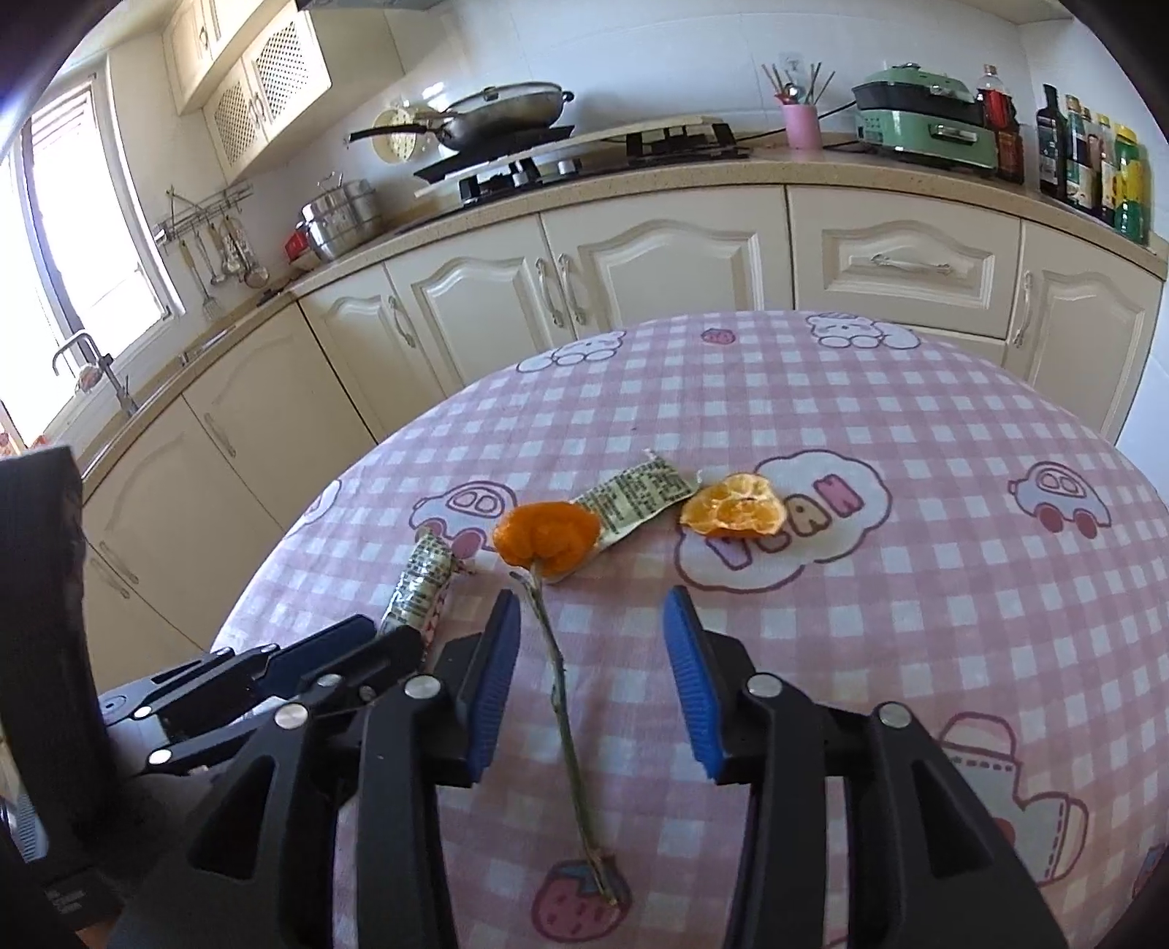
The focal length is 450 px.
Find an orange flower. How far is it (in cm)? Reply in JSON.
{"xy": [554, 535], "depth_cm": 15.2}
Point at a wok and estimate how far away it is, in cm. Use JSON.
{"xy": [497, 110], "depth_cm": 69.5}
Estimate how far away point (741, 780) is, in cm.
6.7
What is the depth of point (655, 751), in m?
0.118
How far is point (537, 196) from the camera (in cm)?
62.7
